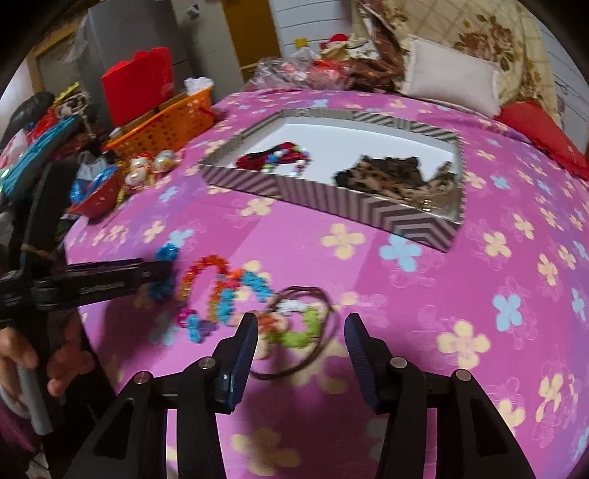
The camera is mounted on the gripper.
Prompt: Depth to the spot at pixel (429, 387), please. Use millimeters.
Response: 58mm.

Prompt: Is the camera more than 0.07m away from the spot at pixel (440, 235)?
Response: Yes.

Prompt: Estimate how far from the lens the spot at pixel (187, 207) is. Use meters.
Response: 0.284m.

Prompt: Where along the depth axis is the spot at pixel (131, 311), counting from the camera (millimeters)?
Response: 193mm.

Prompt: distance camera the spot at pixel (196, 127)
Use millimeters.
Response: 493mm.

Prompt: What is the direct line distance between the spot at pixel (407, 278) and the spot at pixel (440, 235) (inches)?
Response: 1.8in.

